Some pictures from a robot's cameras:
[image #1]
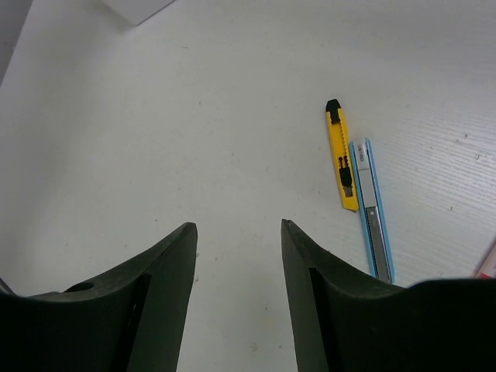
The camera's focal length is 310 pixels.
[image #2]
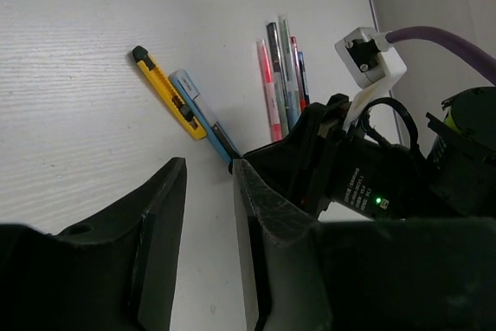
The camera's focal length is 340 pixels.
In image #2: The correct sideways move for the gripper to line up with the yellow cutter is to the left.
